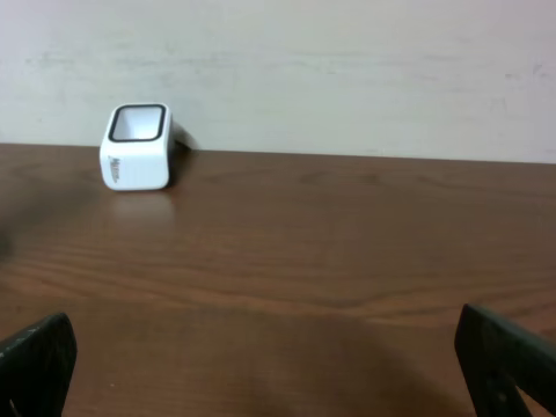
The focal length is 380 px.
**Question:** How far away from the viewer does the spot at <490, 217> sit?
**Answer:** 451 millimeters.

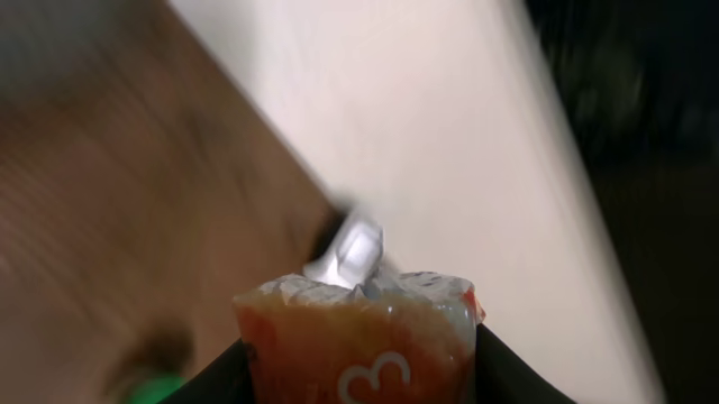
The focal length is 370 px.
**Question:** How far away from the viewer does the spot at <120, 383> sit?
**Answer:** 378 millimeters.

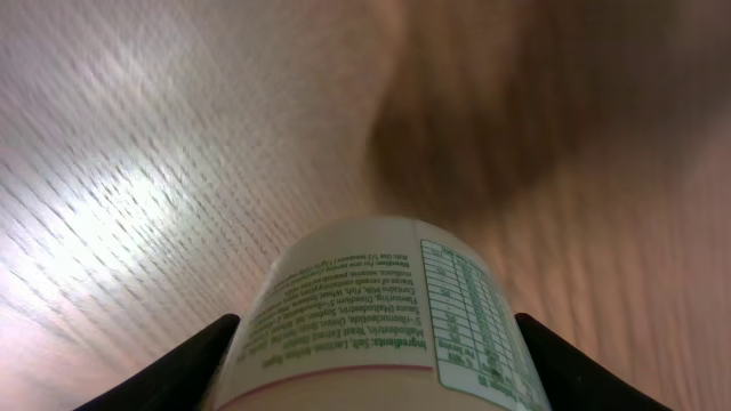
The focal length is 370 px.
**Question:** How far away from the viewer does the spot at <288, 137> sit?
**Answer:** 142 millimeters.

